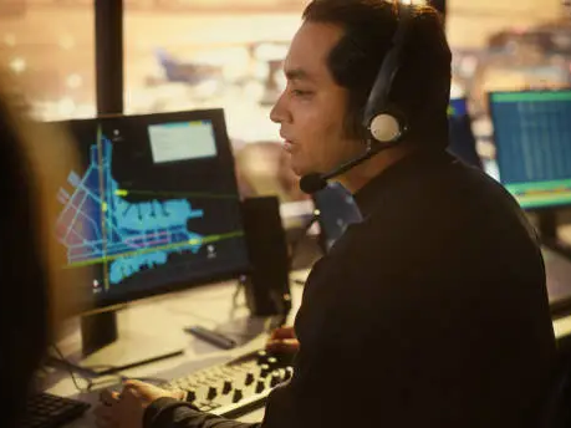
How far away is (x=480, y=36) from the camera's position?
4.16 m

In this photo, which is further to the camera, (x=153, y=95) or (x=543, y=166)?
(x=153, y=95)

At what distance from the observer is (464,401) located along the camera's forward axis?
1.09 meters

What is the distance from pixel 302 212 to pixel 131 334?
878mm

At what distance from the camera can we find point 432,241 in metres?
1.11

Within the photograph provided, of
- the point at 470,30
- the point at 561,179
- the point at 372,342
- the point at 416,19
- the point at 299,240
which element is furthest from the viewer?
the point at 470,30

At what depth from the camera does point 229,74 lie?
3486 millimetres

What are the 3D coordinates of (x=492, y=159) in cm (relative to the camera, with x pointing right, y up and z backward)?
(66, 17, -250)

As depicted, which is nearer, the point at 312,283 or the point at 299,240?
the point at 312,283

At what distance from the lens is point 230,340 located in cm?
177

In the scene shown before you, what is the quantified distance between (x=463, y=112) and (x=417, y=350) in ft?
4.65

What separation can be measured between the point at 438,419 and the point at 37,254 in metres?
0.71

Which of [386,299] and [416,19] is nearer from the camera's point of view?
[386,299]

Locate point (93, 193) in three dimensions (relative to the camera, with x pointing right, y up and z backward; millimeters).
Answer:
(-396, 42, -1625)

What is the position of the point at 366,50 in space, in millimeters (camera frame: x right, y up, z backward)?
(137, 277, -1330)

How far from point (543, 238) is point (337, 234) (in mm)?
817

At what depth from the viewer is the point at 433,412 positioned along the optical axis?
1.07 meters

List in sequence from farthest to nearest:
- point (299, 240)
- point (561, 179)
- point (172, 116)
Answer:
point (561, 179) → point (299, 240) → point (172, 116)

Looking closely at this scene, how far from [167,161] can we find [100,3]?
20.2 inches

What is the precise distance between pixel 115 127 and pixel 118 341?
49 centimetres

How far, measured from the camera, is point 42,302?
53 centimetres

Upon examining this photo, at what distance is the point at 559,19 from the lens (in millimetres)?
3974

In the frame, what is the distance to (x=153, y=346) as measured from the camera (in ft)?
5.72
